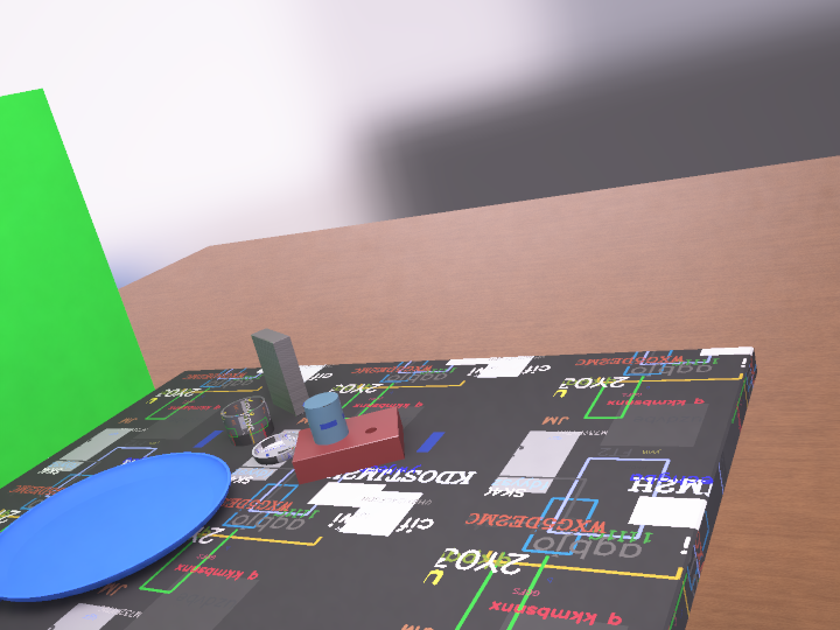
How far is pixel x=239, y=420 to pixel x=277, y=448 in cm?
About 5.5 centimeters.
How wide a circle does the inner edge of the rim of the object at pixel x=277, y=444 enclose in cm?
About 4.8 centimeters.
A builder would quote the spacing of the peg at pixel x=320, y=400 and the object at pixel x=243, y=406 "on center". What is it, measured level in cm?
About 14.7 centimeters.
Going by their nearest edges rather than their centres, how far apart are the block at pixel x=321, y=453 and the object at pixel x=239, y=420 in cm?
About 7.5 centimeters.
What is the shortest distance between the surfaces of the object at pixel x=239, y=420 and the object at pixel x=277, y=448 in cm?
About 2.2 centimeters.
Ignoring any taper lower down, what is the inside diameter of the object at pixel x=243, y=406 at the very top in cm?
About 4.4 centimeters.
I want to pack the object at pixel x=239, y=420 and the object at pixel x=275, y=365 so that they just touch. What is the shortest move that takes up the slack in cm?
About 2.6 centimeters.
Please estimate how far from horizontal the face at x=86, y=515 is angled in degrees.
About 0 degrees.
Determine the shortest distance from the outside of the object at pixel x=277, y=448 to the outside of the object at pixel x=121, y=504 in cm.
About 3.1 centimeters.
